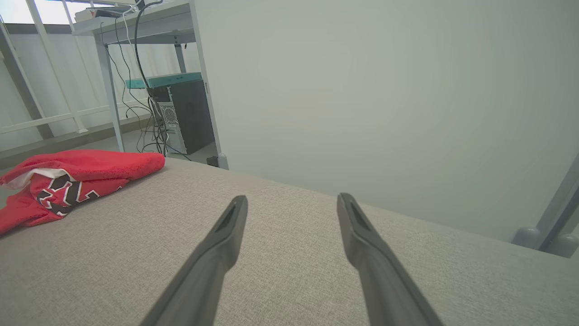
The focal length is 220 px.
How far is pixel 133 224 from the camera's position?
29.9cm

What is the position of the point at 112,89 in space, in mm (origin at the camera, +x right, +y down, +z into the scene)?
(-883, -356, 1103)

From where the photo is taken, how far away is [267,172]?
2.588 ft

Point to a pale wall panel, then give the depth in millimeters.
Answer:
[362, 90], 519 millimeters

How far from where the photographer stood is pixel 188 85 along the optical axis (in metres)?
1.380

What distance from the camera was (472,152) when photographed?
0.455 metres

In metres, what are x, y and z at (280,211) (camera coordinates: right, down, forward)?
(-0.012, 0.073, 0.321)

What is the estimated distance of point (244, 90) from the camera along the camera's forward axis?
0.696 metres

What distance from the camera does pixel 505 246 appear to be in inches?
10.06

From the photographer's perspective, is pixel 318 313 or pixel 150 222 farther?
pixel 150 222

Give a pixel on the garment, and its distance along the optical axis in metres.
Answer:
[77,174], 0.332 metres

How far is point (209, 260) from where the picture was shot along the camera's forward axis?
0.071m

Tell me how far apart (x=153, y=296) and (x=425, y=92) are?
550 mm

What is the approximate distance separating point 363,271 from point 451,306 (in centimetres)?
18.2

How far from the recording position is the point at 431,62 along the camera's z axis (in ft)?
1.423

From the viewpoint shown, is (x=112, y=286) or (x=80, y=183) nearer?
(x=112, y=286)

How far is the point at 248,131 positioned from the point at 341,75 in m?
0.363

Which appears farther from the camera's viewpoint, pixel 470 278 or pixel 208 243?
pixel 470 278

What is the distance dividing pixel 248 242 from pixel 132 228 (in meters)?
0.163
